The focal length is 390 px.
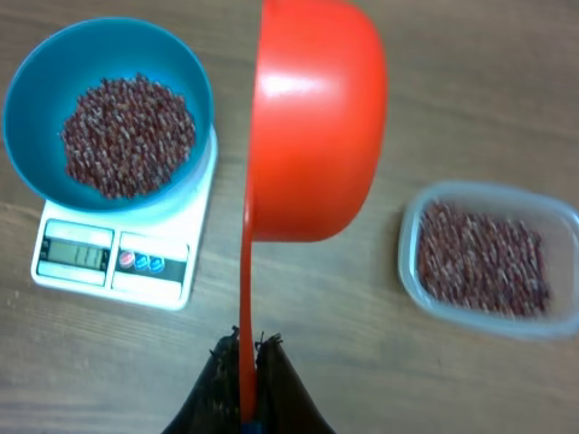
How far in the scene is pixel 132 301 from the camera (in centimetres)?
37.1

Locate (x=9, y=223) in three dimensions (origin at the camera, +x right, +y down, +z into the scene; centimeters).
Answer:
(-28.4, 0.7, 37.2)

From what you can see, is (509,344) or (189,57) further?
(509,344)

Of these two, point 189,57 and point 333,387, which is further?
point 333,387

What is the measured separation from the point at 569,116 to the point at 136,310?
50.7cm

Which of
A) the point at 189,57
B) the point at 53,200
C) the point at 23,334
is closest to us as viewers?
the point at 53,200

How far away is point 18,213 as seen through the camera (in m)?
0.375

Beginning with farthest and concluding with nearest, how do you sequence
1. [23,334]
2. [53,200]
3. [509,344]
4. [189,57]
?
[509,344] → [23,334] → [189,57] → [53,200]

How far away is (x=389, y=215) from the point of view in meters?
0.413

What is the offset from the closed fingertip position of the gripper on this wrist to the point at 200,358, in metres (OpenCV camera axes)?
(-0.077, 0.101, 0.274)

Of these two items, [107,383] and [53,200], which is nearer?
[53,200]

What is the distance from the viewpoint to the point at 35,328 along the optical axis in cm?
35.7

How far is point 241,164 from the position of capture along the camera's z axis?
1.338 feet

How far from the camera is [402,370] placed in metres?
0.386

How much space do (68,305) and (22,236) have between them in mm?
85

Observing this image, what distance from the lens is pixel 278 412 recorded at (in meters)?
0.061

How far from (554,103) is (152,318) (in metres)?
0.489

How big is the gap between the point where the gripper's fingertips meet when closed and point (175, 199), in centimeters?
28.9

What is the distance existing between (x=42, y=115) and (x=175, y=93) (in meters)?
0.118

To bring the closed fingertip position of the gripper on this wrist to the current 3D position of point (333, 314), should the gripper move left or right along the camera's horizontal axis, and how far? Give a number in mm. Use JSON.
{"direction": "right", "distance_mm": 50}

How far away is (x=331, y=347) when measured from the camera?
1.256ft

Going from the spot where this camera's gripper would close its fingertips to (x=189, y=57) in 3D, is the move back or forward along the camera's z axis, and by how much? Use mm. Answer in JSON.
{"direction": "forward", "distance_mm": 221}

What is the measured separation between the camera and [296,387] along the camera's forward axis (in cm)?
6.8

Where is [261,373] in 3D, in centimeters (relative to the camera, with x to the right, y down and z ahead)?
(-0.6, 3.1, 7.9)

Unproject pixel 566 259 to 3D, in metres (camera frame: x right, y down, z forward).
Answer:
(0.243, 0.038, 0.364)

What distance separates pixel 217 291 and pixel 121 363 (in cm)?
11.3

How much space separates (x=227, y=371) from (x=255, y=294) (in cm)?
31.6
